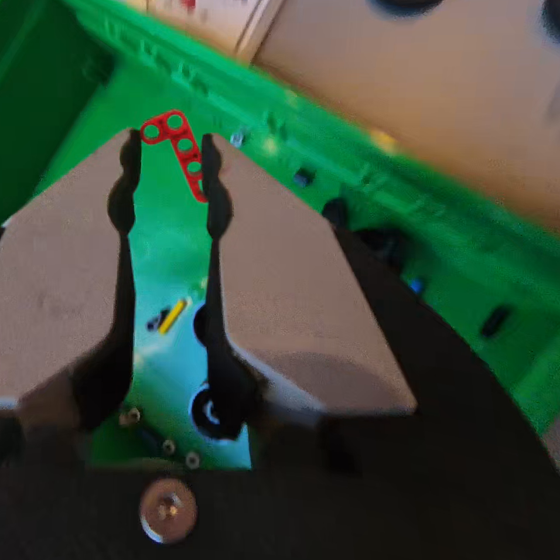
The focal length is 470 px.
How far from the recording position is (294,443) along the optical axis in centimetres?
6.6

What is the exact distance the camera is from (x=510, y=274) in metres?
0.22

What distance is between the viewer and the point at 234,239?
9.3cm

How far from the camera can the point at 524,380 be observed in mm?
224

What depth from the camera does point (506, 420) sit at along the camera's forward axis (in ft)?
0.25

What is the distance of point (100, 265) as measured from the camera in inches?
3.22

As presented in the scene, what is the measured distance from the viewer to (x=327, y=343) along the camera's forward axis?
0.08 metres

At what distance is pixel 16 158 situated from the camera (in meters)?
0.25

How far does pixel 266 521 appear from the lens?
0.06 m

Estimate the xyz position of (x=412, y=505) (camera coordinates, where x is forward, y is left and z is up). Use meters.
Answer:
(0.065, -0.013, -0.024)

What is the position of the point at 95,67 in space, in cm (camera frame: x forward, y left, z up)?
(25.8, 11.6, 13.2)
